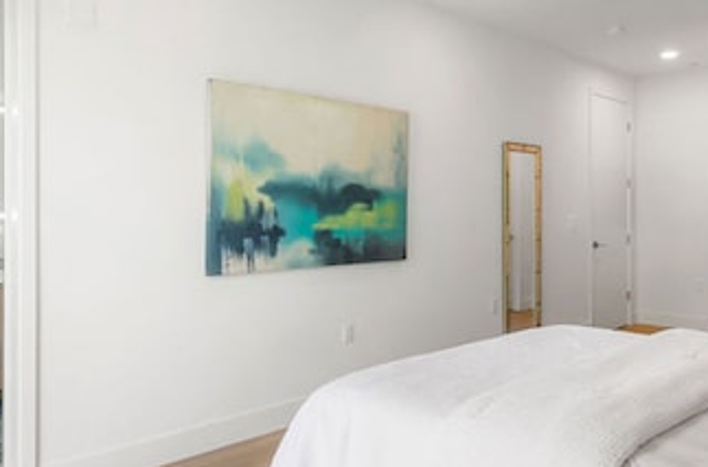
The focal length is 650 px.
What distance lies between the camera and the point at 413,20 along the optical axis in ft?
14.1

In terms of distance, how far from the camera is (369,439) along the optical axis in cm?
174

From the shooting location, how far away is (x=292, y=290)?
3693 mm

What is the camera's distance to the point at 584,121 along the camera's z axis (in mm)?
5858

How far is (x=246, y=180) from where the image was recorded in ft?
11.2

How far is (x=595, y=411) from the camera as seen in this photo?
1.55m

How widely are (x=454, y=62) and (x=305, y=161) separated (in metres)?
1.59

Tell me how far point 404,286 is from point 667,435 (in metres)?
2.78

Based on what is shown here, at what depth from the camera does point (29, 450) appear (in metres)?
2.77

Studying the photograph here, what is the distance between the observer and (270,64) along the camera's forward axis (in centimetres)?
355

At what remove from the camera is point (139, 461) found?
307 cm

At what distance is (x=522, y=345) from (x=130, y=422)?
1.83 m

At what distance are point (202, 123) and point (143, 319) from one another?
0.98 m

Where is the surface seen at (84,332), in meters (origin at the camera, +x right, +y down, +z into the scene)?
(-1.17, 0.43, 2.93)

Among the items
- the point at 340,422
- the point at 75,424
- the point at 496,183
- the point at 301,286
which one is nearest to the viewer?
the point at 340,422

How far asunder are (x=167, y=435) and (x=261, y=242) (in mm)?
1051

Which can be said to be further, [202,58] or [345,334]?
[345,334]

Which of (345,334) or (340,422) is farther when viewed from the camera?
(345,334)

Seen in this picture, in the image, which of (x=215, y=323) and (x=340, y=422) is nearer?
(x=340, y=422)

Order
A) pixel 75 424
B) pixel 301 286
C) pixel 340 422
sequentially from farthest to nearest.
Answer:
1. pixel 301 286
2. pixel 75 424
3. pixel 340 422

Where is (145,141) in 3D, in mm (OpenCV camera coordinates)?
(-959, -428, 3083)

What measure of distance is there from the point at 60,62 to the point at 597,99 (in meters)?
4.81

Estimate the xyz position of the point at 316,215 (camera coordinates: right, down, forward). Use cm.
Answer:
(-20, -10, 373)
